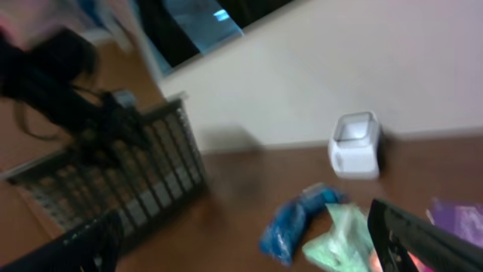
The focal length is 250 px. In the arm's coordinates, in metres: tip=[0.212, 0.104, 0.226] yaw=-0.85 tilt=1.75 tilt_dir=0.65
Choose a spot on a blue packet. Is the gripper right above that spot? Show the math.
Blue packet: at (284, 231)
Going straight down, the gripper lands: below the picture
Gap right in the picture ≈ -0.004 m
Gap up in the picture ≈ 0.246 m
Picture right, in the arm's axes = (cos(yaw), sin(yaw)) = (cos(-0.85), sin(-0.85)) = (0.660, -0.751)
Picture up, in the arm's axes = (-sin(yaw), cos(yaw)) = (0.751, 0.660)
Move = gap right × picture right + gap up × picture up = -0.004 × (0.660, -0.751) + 0.246 × (0.751, 0.660) = (0.182, 0.165) m
Goal = tip + move = (0.212, 0.104) + (0.182, 0.165) = (0.394, 0.269) m
Distance to move = √(0.182² + 0.165²) = 0.246 m
Lined up (within 0.02 m)? 0.246 ≥ 0.02, so no
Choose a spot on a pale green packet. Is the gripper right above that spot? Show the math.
Pale green packet: at (337, 251)
Going straight down, the gripper lands: below the picture
Gap right in the picture ≈ 0.052 m
Gap up in the picture ≈ 0.170 m
Picture right, in the arm's axes = (cos(yaw), sin(yaw)) = (cos(-0.85), sin(-0.85)) = (0.660, -0.751)
Picture up, in the arm's axes = (-sin(yaw), cos(yaw)) = (0.751, 0.660)
Move = gap right × picture right + gap up × picture up = 0.052 × (0.660, -0.751) + 0.170 × (0.751, 0.660) = (0.162, 0.073) m
Goal = tip + move = (0.212, 0.104) + (0.162, 0.073) = (0.374, 0.177) m
Distance to move = √(0.162² + 0.073²) = 0.178 m
Lined up (within 0.02 m)? 0.178 ≥ 0.02, so no
